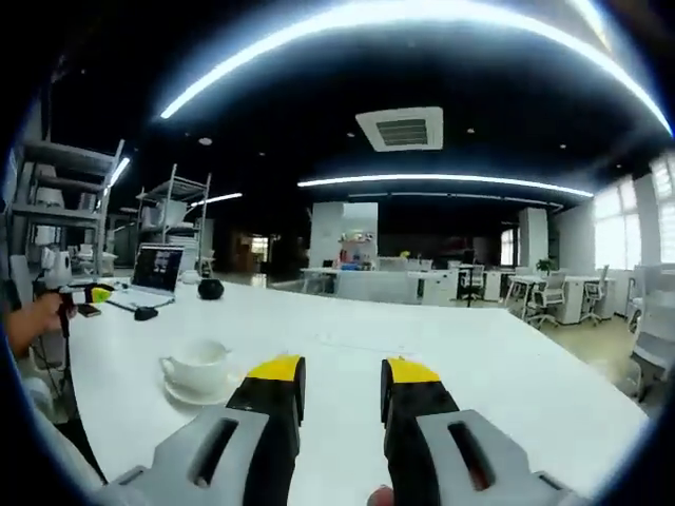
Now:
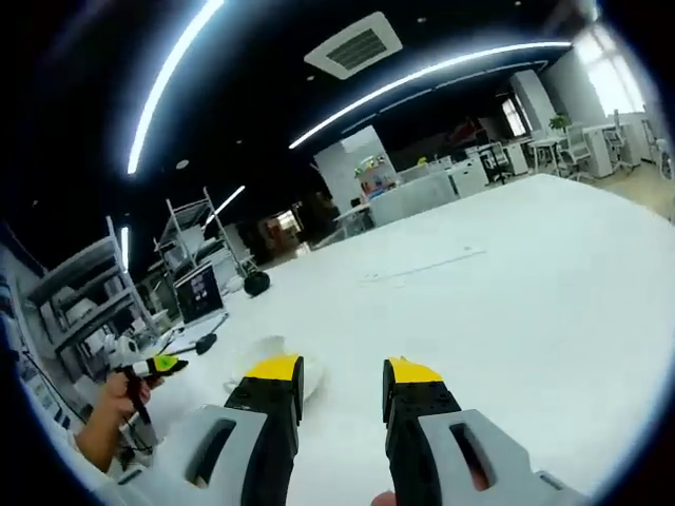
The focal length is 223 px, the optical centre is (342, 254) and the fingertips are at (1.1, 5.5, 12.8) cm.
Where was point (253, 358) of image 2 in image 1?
[195, 352]
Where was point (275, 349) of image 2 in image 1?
[218, 356]
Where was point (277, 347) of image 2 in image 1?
[219, 354]
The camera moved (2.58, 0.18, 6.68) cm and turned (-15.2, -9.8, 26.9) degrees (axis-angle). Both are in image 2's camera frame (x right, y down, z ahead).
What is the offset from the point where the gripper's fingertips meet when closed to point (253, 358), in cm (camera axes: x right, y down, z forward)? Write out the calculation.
Same point in image 1: (195, 352)
Lens distortion: too large to triangulate
Depth ≈ 28.6 cm
Right of the camera ≈ -13.2 cm
Down from the camera ≈ 15.6 cm
Offset = (right, down, depth) - fingertips = (-13.2, 15.6, 28.6) - (1.1, 5.5, 12.8) = (-14.3, 10.1, 15.8) cm
Between the fingers? no
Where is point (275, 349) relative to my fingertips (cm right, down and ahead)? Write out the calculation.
Same point in image 1: (218, 356)
Lens distortion: too large to triangulate
Depth ≈ 29.0 cm
Right of the camera ≈ -9.6 cm
Down from the camera ≈ 13.7 cm
Offset = (right, down, depth) - fingertips = (-9.6, 13.7, 29.0) - (1.1, 5.5, 12.8) = (-10.7, 8.2, 16.2) cm
Between the fingers? no
